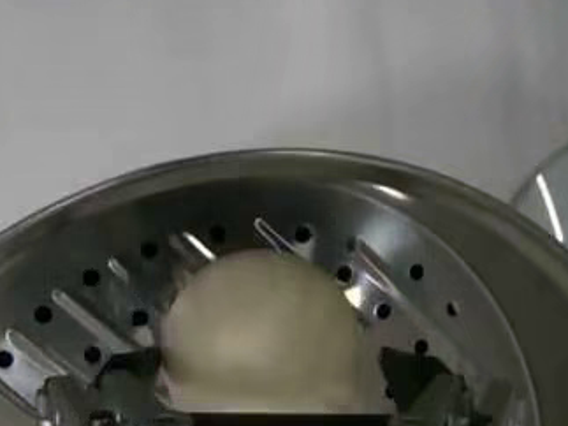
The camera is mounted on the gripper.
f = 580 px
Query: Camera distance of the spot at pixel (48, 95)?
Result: about 13.7 inches
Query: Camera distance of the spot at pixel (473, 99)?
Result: about 16.7 inches
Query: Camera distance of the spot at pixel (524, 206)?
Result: about 17.2 inches
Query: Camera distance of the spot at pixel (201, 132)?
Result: about 14.7 inches
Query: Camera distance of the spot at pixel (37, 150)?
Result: about 13.7 inches
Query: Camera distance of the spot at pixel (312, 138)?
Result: about 15.5 inches
